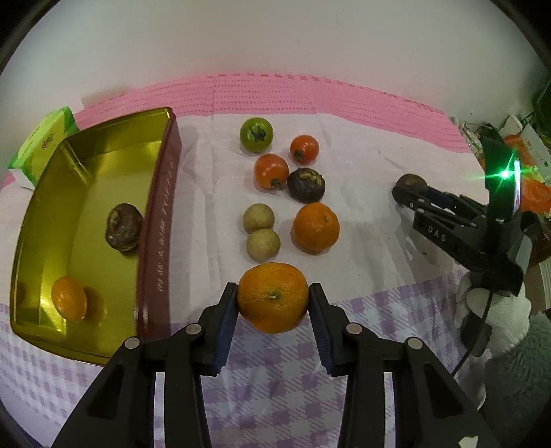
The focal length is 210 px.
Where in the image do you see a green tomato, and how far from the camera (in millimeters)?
(256, 134), 198 millimeters

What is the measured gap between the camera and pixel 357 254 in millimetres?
181

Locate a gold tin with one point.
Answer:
(85, 221)

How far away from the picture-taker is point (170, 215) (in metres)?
0.172

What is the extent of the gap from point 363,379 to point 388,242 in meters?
0.170

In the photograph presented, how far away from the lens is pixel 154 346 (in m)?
0.066

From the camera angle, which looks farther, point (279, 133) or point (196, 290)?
point (279, 133)

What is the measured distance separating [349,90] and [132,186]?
1.338ft

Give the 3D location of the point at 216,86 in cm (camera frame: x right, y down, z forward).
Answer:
(-9.6, -24.4, 28.3)

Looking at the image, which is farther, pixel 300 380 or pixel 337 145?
pixel 337 145

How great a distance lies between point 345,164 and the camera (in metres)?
0.230

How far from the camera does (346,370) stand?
0.064m

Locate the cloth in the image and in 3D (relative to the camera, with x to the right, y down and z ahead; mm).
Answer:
(360, 165), at (105, -82, 234)

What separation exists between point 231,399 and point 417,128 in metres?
0.516

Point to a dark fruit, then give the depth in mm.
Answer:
(123, 228), 140 mm

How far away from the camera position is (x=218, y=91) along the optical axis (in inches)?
10.96

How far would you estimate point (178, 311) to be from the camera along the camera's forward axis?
0.467 feet

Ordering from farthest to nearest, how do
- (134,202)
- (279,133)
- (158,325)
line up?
(279,133)
(134,202)
(158,325)

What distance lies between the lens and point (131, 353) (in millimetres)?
56

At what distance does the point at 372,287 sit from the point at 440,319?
107mm

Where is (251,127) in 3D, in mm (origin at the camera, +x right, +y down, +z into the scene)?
(-23, -108, 196)
